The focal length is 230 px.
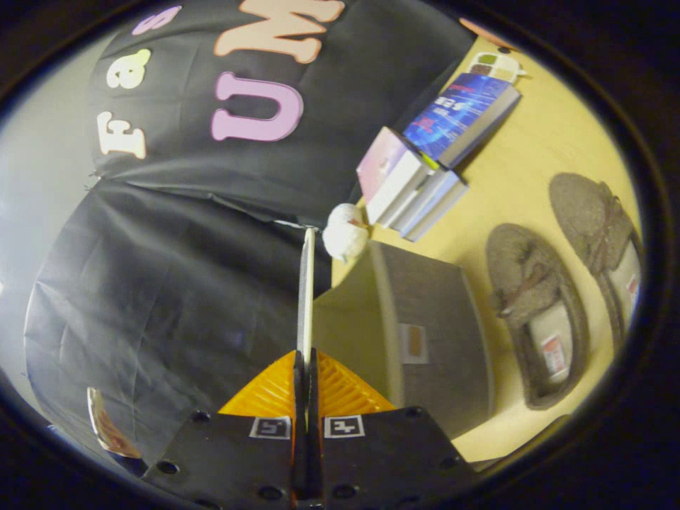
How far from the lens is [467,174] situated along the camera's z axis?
1.124 ft

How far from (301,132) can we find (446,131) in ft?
1.68

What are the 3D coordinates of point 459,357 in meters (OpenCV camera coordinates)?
(0.125, 0.115, 0.192)

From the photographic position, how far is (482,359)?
20.8cm

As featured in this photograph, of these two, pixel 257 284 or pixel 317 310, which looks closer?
pixel 317 310

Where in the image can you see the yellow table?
(530, 162)

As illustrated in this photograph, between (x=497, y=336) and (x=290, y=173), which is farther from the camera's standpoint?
(x=290, y=173)

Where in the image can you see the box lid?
[307,282]

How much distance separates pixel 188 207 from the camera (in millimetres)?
824

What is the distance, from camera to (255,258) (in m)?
0.85

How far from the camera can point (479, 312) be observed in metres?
0.27

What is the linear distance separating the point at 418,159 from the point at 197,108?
2.442 ft

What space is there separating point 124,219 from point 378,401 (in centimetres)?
114.3

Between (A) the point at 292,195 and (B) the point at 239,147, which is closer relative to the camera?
(B) the point at 239,147

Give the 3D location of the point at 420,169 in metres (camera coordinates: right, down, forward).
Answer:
(0.132, -0.155, 0.334)

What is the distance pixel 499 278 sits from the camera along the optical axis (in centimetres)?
24.7

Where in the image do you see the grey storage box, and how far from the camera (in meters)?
(416,333), 0.185 meters

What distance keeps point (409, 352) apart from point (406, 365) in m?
0.01

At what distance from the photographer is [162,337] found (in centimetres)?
53.8

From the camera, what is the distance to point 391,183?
39.9cm
